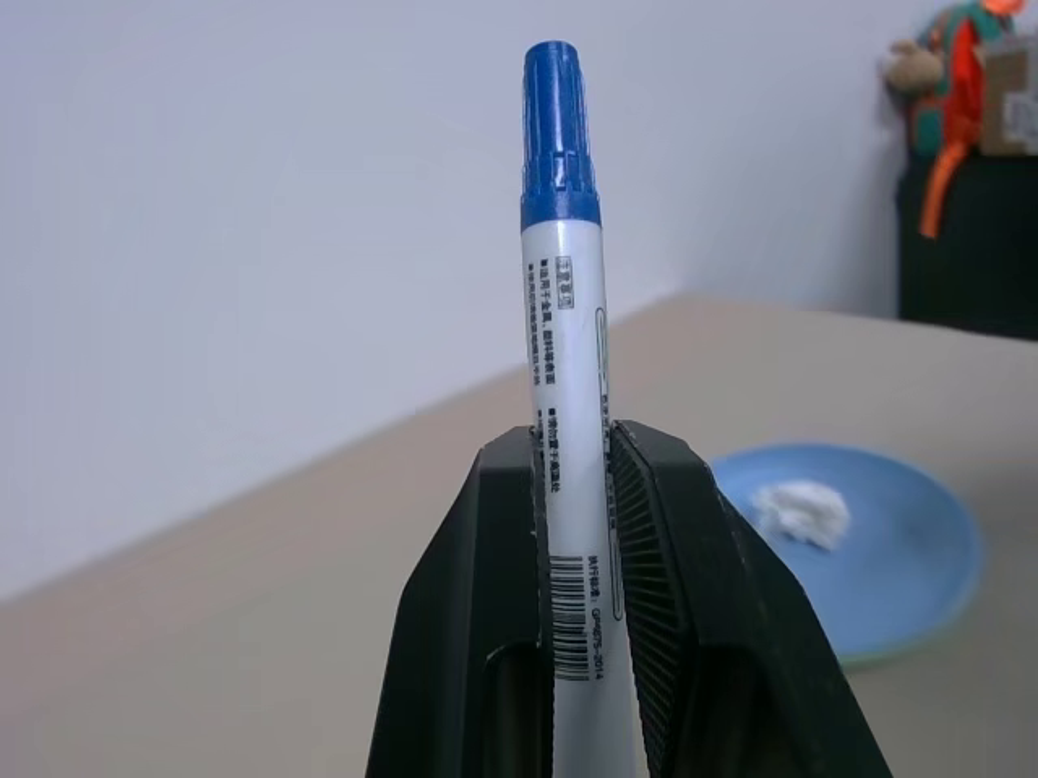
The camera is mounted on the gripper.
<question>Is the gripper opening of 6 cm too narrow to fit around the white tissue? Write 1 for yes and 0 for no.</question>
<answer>0</answer>
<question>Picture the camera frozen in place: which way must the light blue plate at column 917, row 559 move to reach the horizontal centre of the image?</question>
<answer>left</answer>
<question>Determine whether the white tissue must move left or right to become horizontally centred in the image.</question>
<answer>left</answer>
